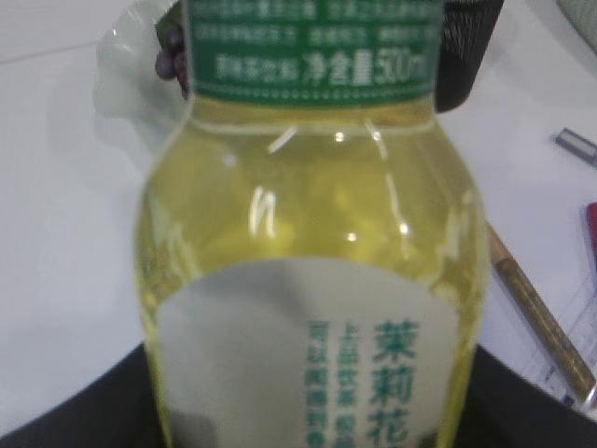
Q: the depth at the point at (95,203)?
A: 36.3 cm.
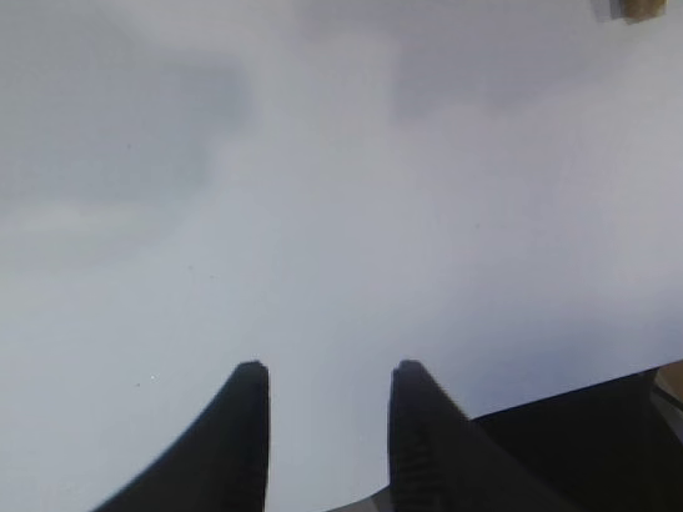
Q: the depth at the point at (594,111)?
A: 23.7 cm.
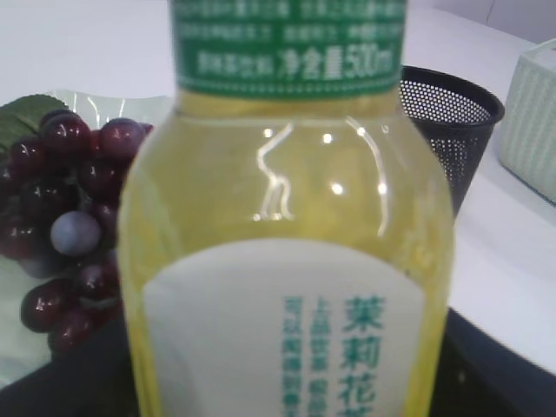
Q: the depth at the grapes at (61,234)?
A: 16.7 cm.
